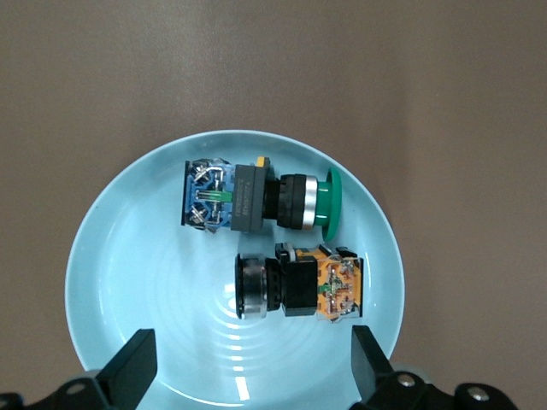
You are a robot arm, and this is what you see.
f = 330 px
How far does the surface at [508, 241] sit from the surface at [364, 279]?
95 mm.
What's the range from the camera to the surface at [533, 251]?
207 mm.
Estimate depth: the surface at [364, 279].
199 mm.
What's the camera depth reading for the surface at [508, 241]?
205 mm.
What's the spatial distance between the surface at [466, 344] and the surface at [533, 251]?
73 mm.
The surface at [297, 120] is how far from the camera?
192 mm.
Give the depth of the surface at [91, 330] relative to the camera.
187 mm.
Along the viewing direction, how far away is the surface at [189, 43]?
184 mm.
